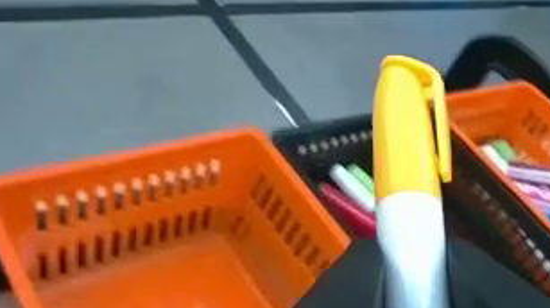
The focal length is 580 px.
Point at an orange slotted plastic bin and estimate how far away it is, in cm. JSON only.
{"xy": [169, 240], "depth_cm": 25.5}
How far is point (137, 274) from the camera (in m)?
0.242
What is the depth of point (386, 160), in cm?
11.3
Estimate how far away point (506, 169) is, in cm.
36.4
